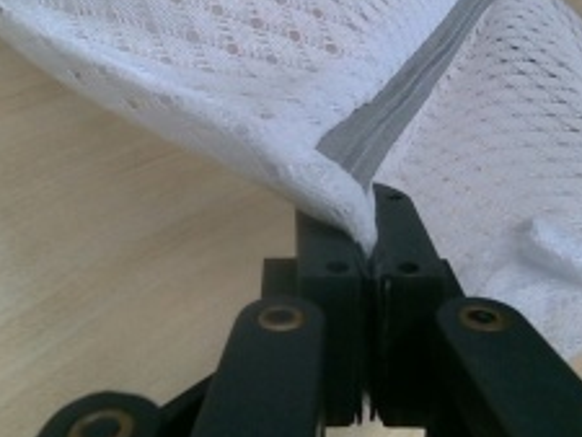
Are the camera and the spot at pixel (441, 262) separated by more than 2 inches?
yep

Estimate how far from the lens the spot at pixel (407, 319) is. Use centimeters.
8.0

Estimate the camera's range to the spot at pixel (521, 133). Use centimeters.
16.9

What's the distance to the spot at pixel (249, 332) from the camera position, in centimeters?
7.0

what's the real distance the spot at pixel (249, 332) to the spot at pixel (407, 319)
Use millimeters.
24

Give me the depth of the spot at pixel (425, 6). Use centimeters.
16.6

